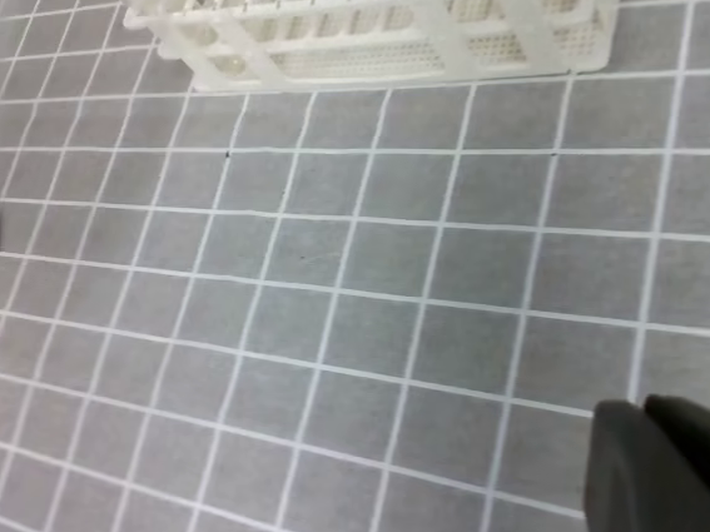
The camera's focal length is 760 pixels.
From where the picture was taken, pixel (x=402, y=242) is about 0.372 m away.
From where the picture was taken, pixel (x=555, y=188) is about 0.345 m away.
From where the picture was taken, pixel (x=696, y=227) is about 0.311 m away.
From where the picture was taken, pixel (x=445, y=436) is about 0.326 m away.
From where the picture was taken, pixel (x=41, y=198) is about 0.511 m away.
From where the picture was taken, pixel (x=87, y=292) is about 0.459 m away.
In this image, the depth of pixel (x=679, y=154) is roughly 0.325 m.
Pixel (x=445, y=436) lies at a distance from pixel (x=679, y=154) of about 0.155 m.
